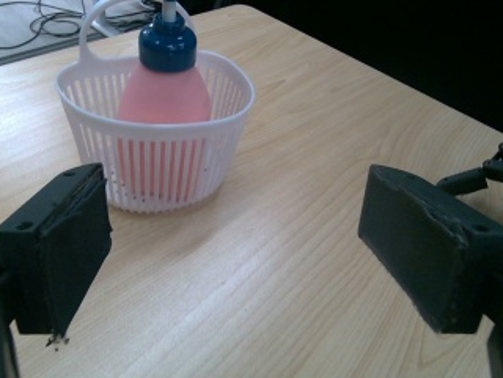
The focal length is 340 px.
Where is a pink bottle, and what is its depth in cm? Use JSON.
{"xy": [165, 98], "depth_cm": 22.3}
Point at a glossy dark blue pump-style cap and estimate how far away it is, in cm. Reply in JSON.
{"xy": [168, 41], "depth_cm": 20.8}
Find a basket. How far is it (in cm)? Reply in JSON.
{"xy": [165, 161], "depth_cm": 23.4}
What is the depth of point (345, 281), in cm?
26.4
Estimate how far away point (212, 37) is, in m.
0.52
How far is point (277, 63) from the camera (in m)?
0.48
